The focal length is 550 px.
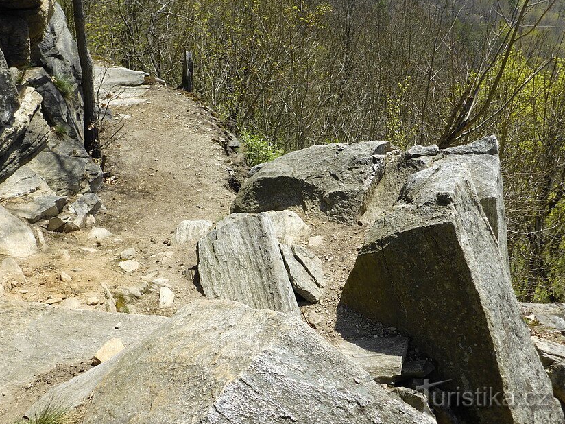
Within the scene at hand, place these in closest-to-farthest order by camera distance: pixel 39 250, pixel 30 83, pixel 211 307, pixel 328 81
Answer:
pixel 211 307, pixel 39 250, pixel 30 83, pixel 328 81

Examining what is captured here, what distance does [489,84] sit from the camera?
1052cm

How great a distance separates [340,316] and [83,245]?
3.31m

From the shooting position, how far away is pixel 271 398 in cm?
244

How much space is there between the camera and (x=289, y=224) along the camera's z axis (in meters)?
6.15

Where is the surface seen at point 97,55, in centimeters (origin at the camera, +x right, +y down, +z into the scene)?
(-482, -407, 1398)

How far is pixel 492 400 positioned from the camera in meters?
3.85

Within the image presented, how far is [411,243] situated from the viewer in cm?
397

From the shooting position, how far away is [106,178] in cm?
879

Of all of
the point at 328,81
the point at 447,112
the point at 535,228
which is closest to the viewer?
the point at 447,112

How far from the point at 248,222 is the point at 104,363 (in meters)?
2.56

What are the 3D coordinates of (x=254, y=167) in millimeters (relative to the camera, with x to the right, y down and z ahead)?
(-409, -649, 7980)

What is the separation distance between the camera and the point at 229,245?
5.59 m

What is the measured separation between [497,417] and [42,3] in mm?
3951

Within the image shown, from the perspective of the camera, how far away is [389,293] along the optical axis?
425 centimetres

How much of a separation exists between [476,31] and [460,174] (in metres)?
16.9

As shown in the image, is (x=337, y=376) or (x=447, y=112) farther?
(x=447, y=112)

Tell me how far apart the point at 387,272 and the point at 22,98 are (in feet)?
9.25

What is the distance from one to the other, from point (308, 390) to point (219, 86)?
11.7m

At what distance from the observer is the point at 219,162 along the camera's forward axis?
9.85 metres

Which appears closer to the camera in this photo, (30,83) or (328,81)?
(30,83)

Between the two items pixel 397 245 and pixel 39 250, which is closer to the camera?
pixel 397 245

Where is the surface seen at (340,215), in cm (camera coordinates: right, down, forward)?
(66, 4, 625)
